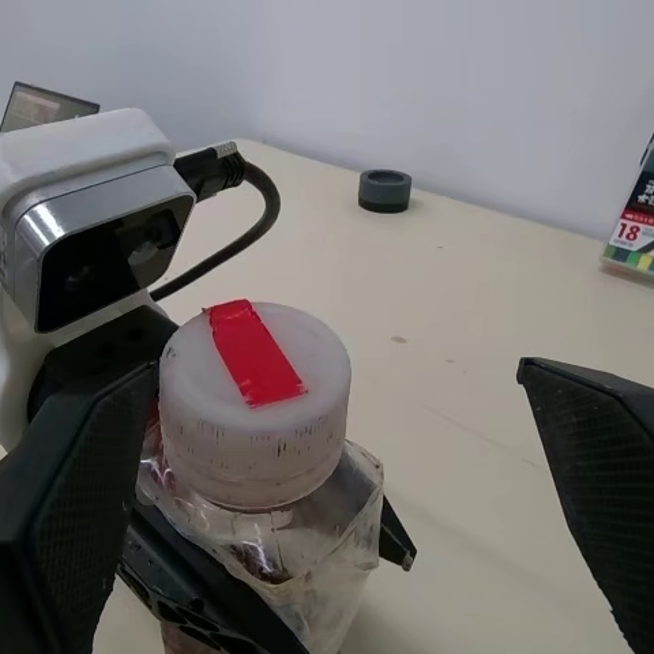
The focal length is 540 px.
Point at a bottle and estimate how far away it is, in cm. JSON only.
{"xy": [255, 473], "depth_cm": 10.4}
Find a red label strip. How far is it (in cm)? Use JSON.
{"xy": [267, 380], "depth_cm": 10.6}
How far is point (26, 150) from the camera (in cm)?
11.6
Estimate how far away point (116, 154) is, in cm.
12.2
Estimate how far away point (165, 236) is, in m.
0.138
